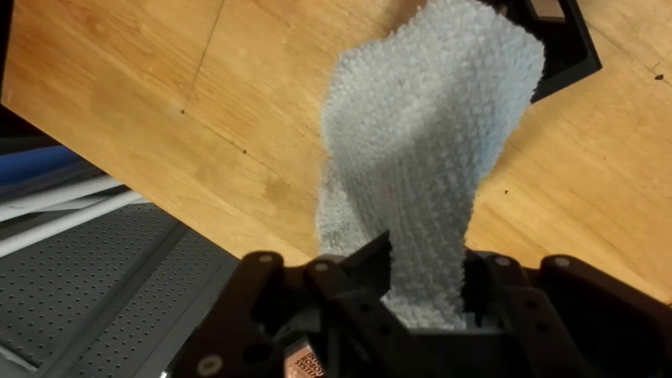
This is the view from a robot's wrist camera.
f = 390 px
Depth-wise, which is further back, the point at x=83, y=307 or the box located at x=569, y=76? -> point at x=83, y=307
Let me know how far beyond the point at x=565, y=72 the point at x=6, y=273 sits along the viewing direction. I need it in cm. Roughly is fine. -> 64
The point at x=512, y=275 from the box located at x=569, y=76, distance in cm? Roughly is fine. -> 18
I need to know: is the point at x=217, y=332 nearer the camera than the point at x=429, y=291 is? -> yep
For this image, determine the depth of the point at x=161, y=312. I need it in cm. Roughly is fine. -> 106
